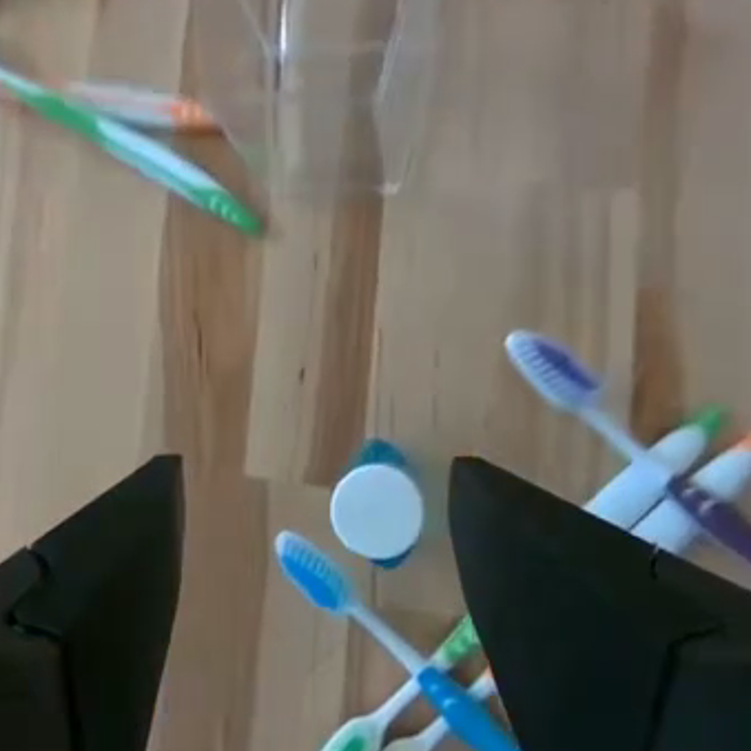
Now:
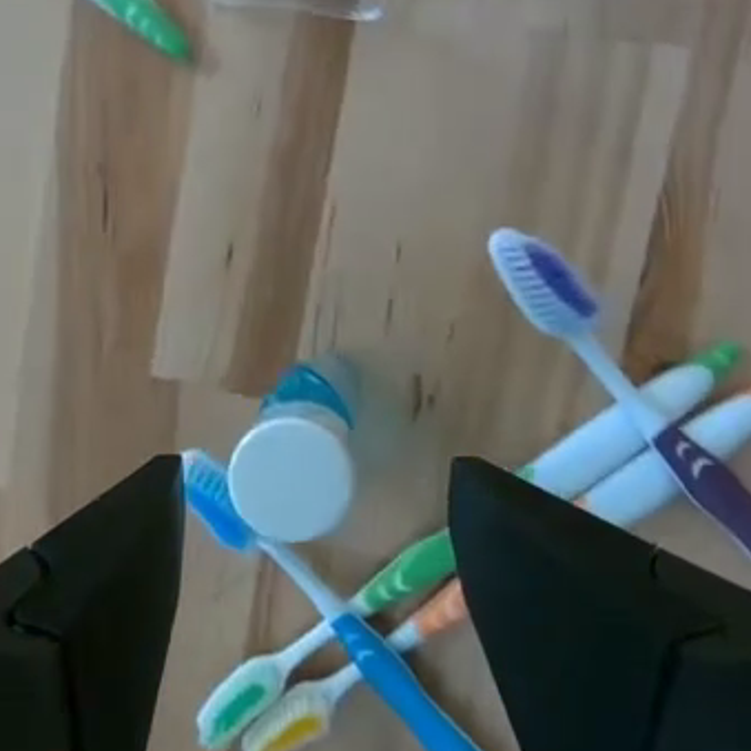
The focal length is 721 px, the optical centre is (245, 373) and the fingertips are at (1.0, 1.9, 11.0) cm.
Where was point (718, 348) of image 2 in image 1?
[707, 411]
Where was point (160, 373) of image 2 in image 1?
[252, 472]
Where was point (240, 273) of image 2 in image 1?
[311, 388]
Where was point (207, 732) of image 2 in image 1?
out of view
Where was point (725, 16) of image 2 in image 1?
[662, 167]
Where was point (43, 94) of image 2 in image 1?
[147, 264]
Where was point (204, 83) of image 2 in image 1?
[272, 247]
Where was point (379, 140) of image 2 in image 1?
[411, 278]
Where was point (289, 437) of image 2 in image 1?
[370, 477]
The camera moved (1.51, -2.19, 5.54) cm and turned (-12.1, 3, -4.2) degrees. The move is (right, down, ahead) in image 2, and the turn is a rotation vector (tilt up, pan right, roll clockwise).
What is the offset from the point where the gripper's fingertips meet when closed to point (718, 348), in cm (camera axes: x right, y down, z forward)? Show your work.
Match in image 1: (707, 411)
Lens distortion: small
Without the rotation = (707, 411) rotated by (12.1, -3, 4.2) degrees = (660, 291)
Shift in x = 660 - 718 = -58 px
Pixels from centre = 660 - 245 = 415 px
Depth = (focal length × move right - pixels from centre × move ahead) / shift = (721 × 1.51 - 415 × 5.54) / (-58) = (1088.71 - 2299.1) / (-58) = -1210.39 / (-58) = 20.9 cm
Right of the camera ≈ 13.9 cm
Down from the camera ≈ -0.7 cm
From the fingertips = (right, down, depth) - fingertips = (13.9, -0.7, 20.9) - (1.0, 1.9, 11.0) = (12.9, -2.6, 9.9) cm
If I closed now, would that point be between the fingertips? no
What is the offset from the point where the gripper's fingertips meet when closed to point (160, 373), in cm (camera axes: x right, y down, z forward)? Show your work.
Match in image 1: (252, 472)
Lens distortion: small
Without the rotation = (252, 472) rotated by (12.1, -3, 4.2) degrees = (213, 318)
Shift in y = 318 - 373 = -55 px
Pixels from centre = 318 - 373 = -55 px
Depth = (focal length × move down - pixels from centre × move ahead) / shift = (721 × (-2.19) - (-55) × 5.54) / (-55) = (-1578.99 - (-304.7)) / (-55) = -1274.29 / (-55) = 23.2 cm
Right of the camera = (x - centre x) × depth / focal length = (160 - 245) × 23.2 / 721 = -2.7 cm
Down from the camera = (y - centre y) × depth / focal length = (373 - 373) × 23.2 / 721 = 0.0 cm
From the fingertips = (right, down, depth) - fingertips = (-2.7, 0.0, 23.2) - (1.0, 1.9, 11.0) = (-3.7, -1.9, 12.2) cm
If I closed now, would that point be between the fingertips? no
